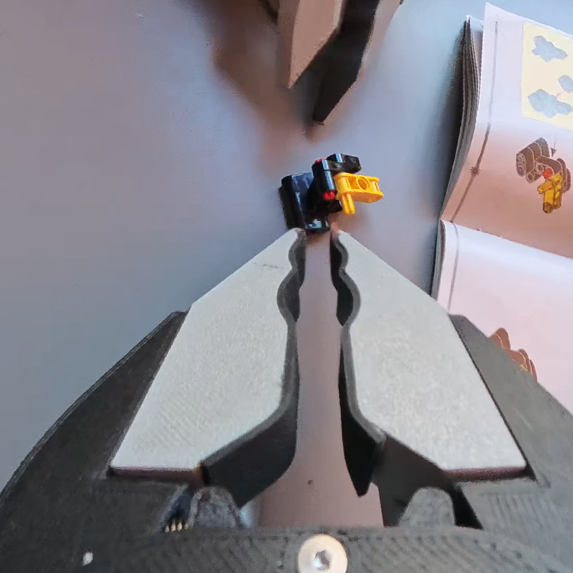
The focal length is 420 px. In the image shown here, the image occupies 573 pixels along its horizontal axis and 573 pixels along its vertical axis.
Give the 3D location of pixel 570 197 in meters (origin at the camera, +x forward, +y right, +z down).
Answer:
(0.170, 0.122, -0.038)

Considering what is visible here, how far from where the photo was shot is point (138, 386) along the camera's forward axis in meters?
0.08

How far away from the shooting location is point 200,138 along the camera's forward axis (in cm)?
17.2

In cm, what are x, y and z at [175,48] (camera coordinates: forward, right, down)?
(18.0, -4.7, -10.2)

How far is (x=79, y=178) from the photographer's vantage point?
6.37 inches

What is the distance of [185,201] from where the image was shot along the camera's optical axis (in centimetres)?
16.5

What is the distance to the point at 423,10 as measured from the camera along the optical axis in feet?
0.68

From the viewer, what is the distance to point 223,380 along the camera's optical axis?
80mm

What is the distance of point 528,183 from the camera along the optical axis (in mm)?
169

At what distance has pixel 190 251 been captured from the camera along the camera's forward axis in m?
0.16

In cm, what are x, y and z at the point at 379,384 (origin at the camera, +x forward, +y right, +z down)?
(7.8, 1.8, 1.8)

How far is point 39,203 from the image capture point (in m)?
0.16
